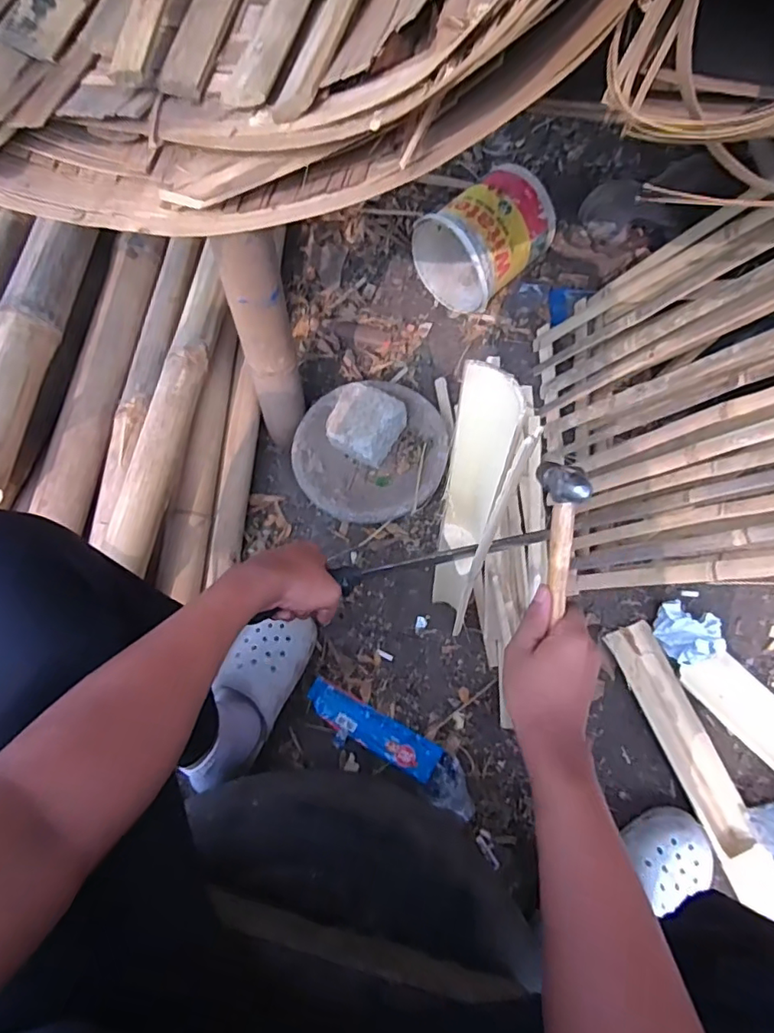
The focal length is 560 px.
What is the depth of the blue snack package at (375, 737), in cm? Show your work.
Edge pixels: (309, 691), (436, 768)
Physical size ≈ 21.8 cm
Apparent size = sqrt((436 - 309)^2 + (768 - 691)^2) = 149 px
Distance from the camera = focal length * physical size / apparent size = 560 * 21.8 / 149 = 81.9 cm
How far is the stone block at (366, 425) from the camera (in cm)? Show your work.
Edge pixels: (383, 391), (347, 456)
Physical size ≈ 12.0 cm
Apparent size = sqrt((383 - 347)^2 + (456 - 391)^2) = 74 px
Distance from the camera = focal length * physical size / apparent size = 560 * 12.0 / 74 = 90.8 cm
